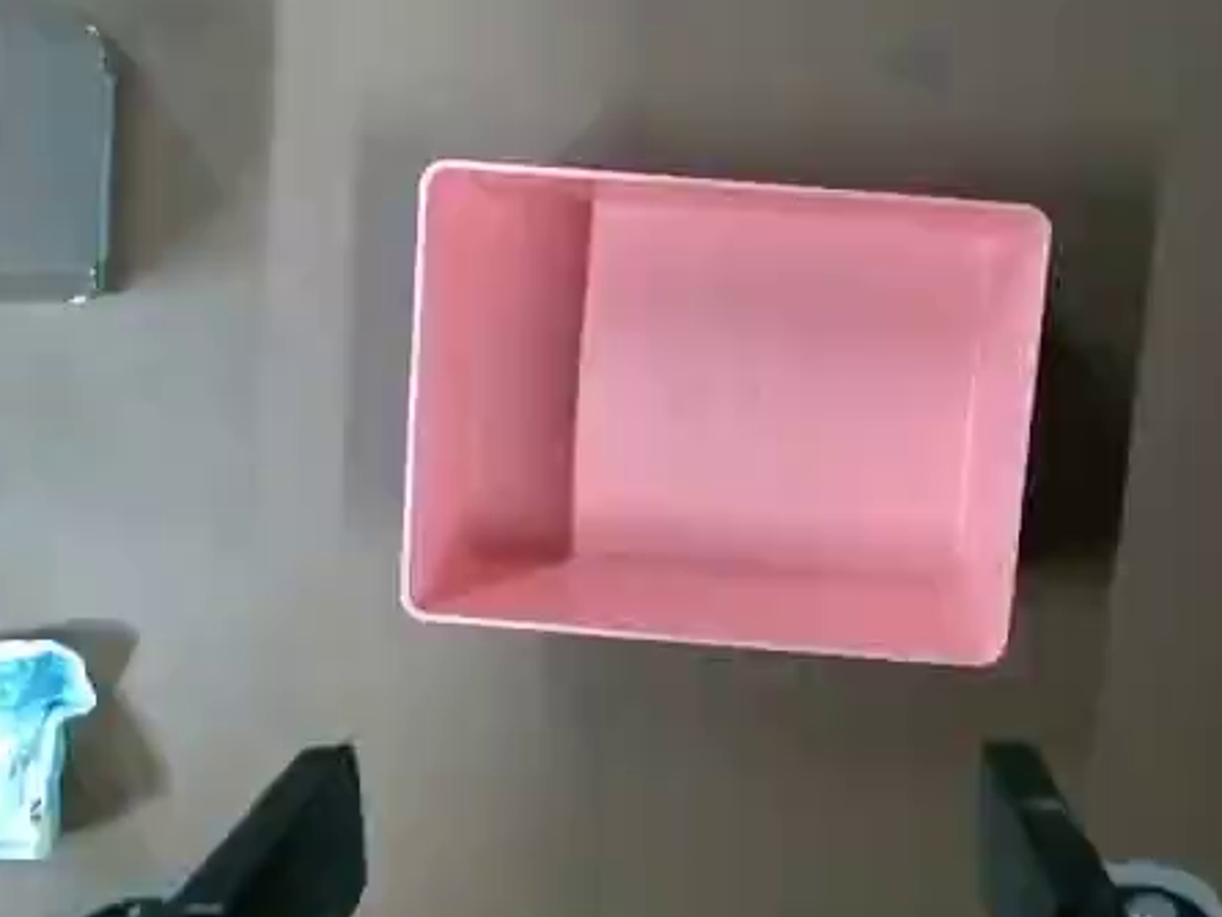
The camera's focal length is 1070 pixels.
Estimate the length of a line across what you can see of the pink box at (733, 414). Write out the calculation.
Actual size ≈ 32.1 cm
Edges: (411, 389), (1027, 438)
Size in the image = √((1027 - 411)² + (438 - 389)²) = 618 px
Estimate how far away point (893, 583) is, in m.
0.65
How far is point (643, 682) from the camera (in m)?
0.66
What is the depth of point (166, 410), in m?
0.66
